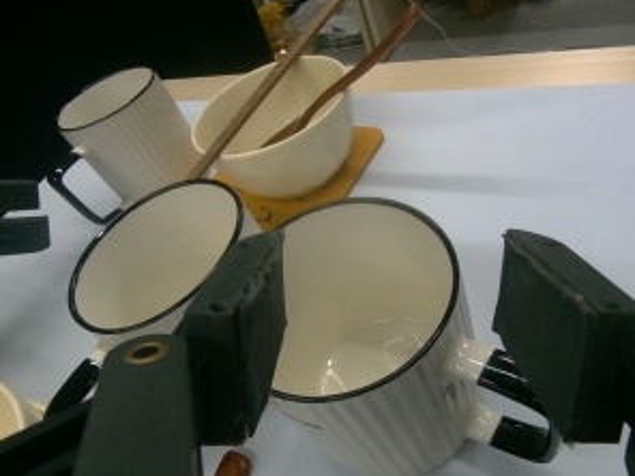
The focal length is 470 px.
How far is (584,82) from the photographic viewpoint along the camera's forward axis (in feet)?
1.20

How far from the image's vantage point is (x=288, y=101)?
0.39 m

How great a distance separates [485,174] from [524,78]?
15.0 cm

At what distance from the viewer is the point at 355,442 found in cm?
16.3

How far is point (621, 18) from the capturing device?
1.50m

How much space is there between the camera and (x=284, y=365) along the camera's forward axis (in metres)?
0.21

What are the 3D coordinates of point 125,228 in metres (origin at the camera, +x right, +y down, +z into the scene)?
(-0.097, -0.005, 0.245)

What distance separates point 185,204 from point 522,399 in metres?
0.19

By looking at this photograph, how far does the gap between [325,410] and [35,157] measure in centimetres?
113.1

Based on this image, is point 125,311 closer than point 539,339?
No

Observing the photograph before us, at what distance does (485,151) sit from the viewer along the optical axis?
12.71 inches

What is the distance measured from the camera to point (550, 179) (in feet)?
0.94

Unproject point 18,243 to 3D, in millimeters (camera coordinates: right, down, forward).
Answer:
(-193, 3, 316)

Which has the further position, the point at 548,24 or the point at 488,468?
the point at 548,24

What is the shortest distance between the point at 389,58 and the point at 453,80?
151.5cm

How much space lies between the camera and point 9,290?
1.379 ft

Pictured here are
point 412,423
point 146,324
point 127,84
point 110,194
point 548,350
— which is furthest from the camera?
point 110,194

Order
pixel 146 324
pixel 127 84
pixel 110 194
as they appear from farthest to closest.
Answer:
pixel 110 194, pixel 127 84, pixel 146 324

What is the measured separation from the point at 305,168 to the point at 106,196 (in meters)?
0.26

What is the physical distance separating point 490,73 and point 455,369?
35.6 cm

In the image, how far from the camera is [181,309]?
0.19m

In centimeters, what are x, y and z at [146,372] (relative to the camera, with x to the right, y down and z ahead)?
(-2.3, 1.8, 6.4)
